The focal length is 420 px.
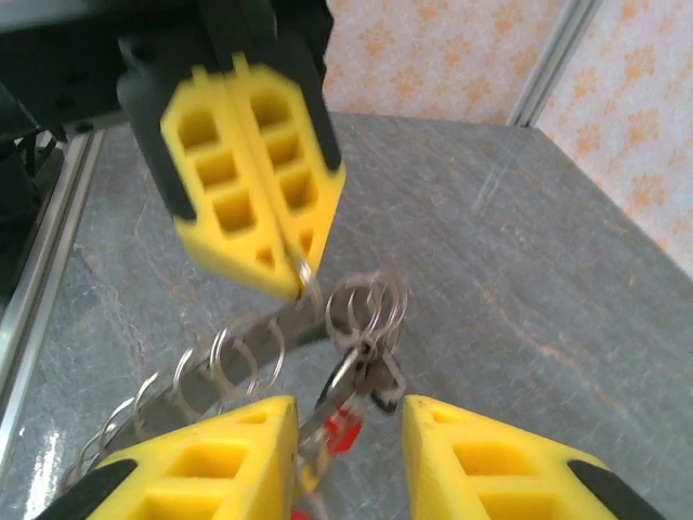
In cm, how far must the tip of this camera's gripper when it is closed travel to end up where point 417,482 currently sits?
2.0

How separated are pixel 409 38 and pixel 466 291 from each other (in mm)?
460

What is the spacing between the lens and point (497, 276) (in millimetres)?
464

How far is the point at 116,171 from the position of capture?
0.462 meters

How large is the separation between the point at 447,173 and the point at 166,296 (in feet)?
1.344

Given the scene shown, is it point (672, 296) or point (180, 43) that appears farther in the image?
point (672, 296)

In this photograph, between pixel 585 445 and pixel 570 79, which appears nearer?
pixel 585 445

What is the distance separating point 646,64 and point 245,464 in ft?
2.538

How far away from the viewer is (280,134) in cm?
11.9

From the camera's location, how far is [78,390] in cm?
29.1

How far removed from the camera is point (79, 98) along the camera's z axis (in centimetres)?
12.1

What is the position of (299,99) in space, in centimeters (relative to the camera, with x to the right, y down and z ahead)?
(-1.5, -4.5, 12.0)

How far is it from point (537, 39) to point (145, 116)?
0.810 m

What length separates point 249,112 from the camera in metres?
0.115

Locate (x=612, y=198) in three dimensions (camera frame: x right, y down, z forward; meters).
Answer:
(0.412, -0.091, 0.661)

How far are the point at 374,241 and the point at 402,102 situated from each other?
397 millimetres

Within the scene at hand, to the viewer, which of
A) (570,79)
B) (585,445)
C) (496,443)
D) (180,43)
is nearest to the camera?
(496,443)

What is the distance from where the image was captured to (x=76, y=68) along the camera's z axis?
0.112 m

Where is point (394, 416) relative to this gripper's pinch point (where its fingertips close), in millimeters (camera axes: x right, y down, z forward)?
(33, 88, 231)

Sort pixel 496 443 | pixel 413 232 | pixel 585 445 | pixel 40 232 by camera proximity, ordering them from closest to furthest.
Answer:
1. pixel 496 443
2. pixel 585 445
3. pixel 40 232
4. pixel 413 232

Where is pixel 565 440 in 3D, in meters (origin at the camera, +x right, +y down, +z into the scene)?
(0.174, 0.149, 0.339)

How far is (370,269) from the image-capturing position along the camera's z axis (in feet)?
1.420

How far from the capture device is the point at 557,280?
18.96 inches

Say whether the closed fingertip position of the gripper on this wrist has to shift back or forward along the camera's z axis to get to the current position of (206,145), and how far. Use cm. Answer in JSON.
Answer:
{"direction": "forward", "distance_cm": 2.8}

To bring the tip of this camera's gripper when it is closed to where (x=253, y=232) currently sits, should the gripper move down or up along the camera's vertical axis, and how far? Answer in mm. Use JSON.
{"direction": "up", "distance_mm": 42}

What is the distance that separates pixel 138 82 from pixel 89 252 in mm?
329
